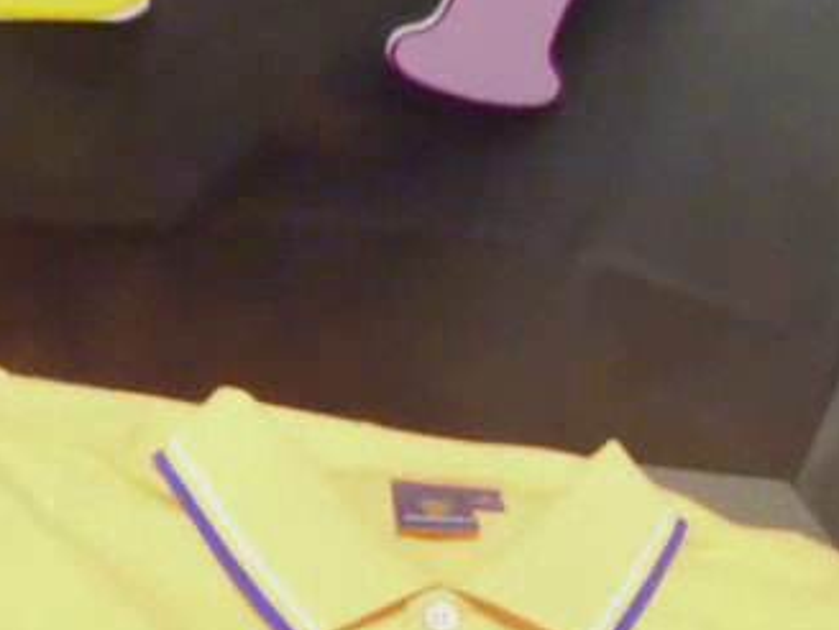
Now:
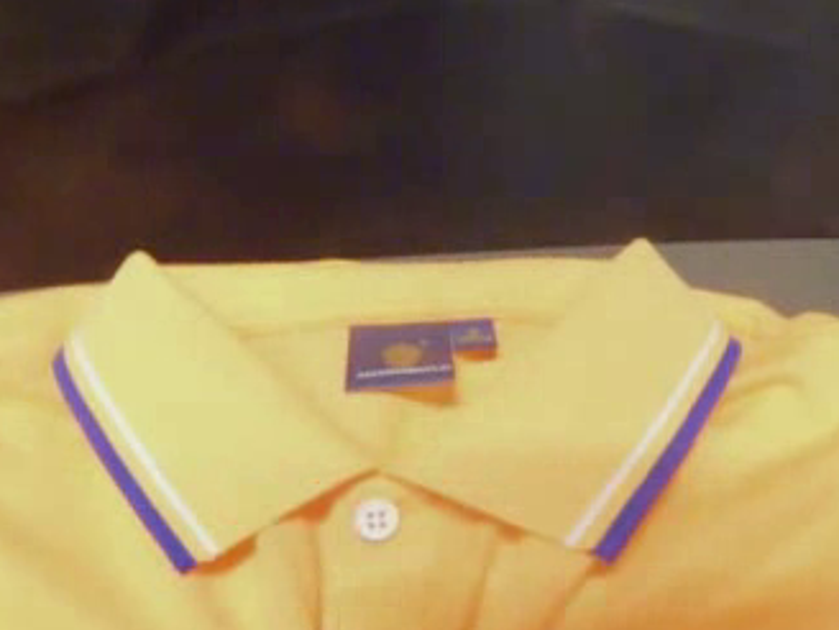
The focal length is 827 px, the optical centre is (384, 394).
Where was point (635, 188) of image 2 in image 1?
[593, 425]
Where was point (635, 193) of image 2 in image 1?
[592, 429]
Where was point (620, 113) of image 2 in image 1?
[590, 355]
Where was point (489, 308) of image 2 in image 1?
[498, 482]
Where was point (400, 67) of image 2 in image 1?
[412, 279]
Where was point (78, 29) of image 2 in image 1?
[149, 176]
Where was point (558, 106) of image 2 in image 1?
[538, 339]
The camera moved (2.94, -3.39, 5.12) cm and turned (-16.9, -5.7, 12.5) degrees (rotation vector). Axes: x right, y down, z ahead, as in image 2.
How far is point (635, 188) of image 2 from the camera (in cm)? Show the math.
In image 1: (593, 425)
Lens distortion: too large to triangulate
Estimated depth ~ 63.0 cm
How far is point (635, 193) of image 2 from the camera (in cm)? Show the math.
In image 1: (592, 429)
Lens distortion: too large to triangulate
Estimated depth ~ 63.4 cm
